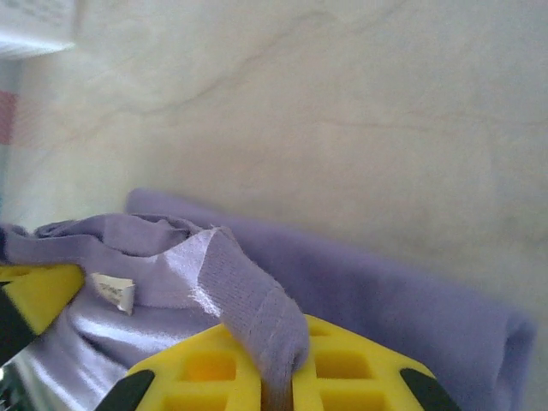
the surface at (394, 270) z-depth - 14.2 centimeters
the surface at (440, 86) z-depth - 14.0 centimeters
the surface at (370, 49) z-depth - 16.0 centimeters
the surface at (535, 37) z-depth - 12.1 centimeters
